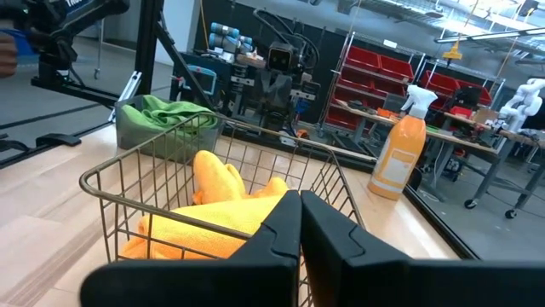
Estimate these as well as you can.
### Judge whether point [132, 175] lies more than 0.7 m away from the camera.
No

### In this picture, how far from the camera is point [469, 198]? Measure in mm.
About 3219 mm

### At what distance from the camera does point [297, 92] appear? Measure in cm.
About 53.9 cm

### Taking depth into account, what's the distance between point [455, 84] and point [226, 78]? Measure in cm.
About 322.4 cm

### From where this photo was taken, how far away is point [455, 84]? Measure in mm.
About 3775 mm

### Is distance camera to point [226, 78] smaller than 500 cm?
Yes

